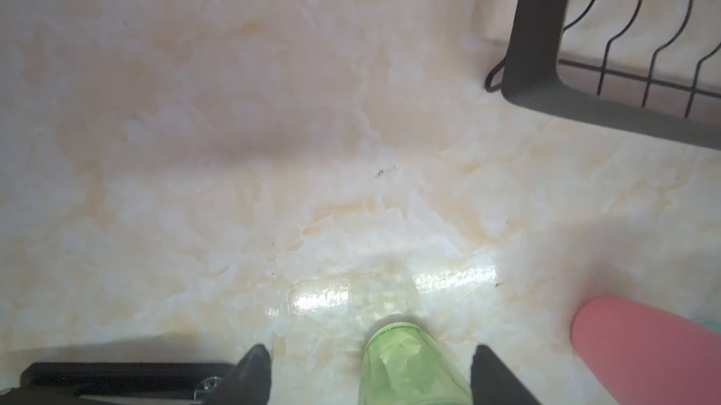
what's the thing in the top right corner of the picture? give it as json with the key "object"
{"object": "dark wire rack"}

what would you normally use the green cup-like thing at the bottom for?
holding a drink

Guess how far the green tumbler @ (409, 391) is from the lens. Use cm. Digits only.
16.0

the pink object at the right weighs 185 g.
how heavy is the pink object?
185 g

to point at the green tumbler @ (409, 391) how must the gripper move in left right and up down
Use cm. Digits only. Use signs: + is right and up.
(+2.2, -7.4)

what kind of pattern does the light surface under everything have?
it has a glossy, marble-like pattern with cream and peach-coloured veining.

